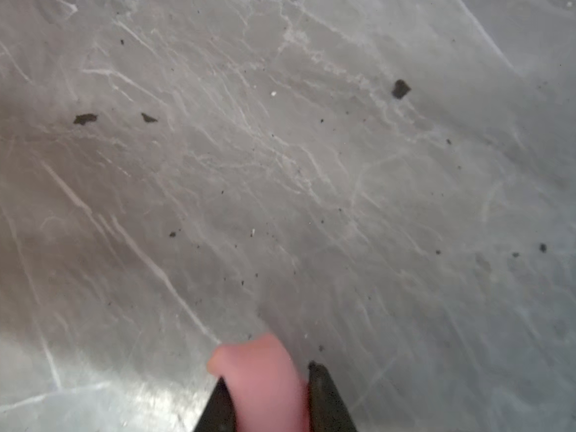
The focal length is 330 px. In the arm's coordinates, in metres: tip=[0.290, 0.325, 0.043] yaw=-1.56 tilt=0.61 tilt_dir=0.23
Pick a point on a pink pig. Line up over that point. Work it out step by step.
Pink pig: at (267, 398)
Spot straight below the gripper: (270, 382)
Gap right in the picture ≈ 0.002 m
Gap up in the picture ≈ 0.003 m
Picture right, in the arm's axes = (cos(yaw), sin(yaw)) = (cos(-1.56), sin(-1.56)) = (0.011, -1.000)
Picture up, in the arm's axes = (-sin(yaw), cos(yaw)) = (1.000, 0.011)
Move = gap right × picture right + gap up × picture up = 0.002 × (0.011, -1.000) + 0.003 × (1.000, 0.011) = (0.003, -0.002) m
Target = tip + move = (0.290, 0.325) + (0.003, -0.002) = (0.293, 0.323) m
Distance to move = √(0.003² + (-0.002)²) = 0.004 m
Already lined up (within 0.02 m)? 0.004 < 0.02, so yes
